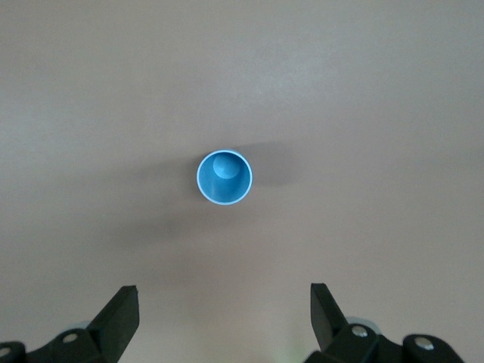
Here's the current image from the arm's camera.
Relative to the gripper, the light-blue cup is on the left.
Moving straight along its axis, the tool tip reaches the level of the light-blue cup after 13.8 inches.
The gripper, to aim squarely at the light-blue cup, must move in the image up.
